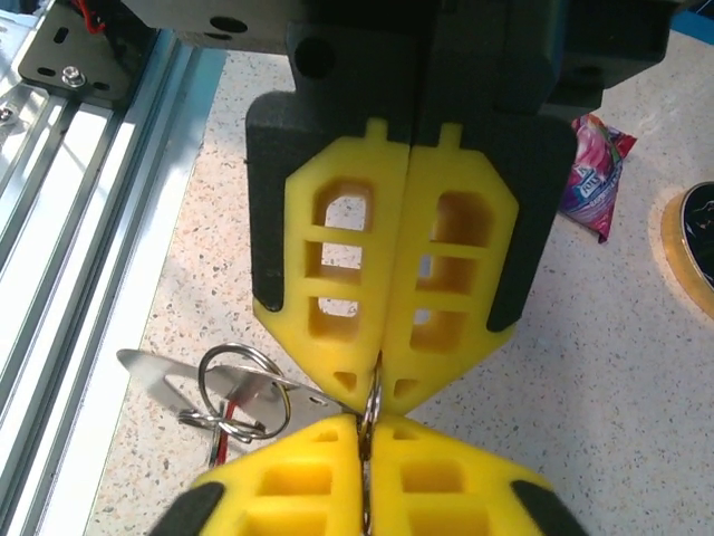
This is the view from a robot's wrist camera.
Comparing the surface at (x=19, y=439) and the surface at (x=306, y=58), the more distant object is the surface at (x=19, y=439).
Seen from the camera, of the surface at (x=143, y=449) and the surface at (x=654, y=221) the further one is the surface at (x=654, y=221).
From the lens, the surface at (x=296, y=162) is about 2.9 inches away.
